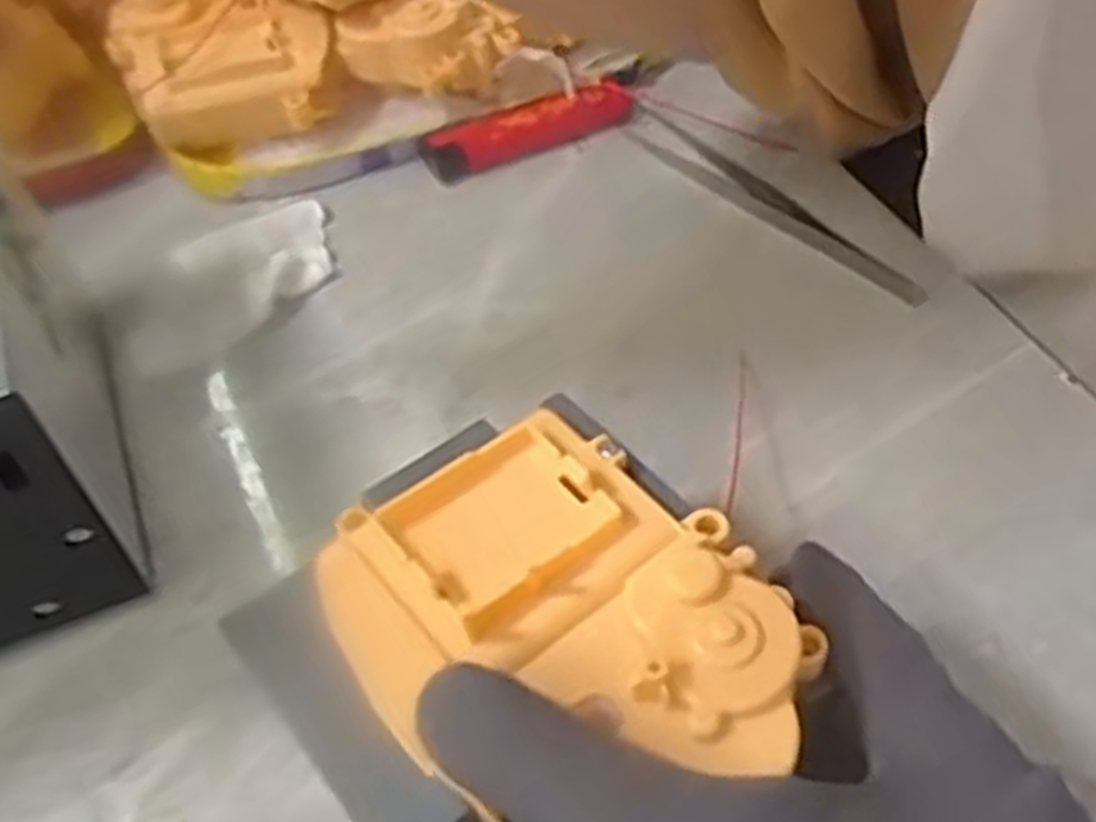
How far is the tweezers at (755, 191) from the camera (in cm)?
37.9
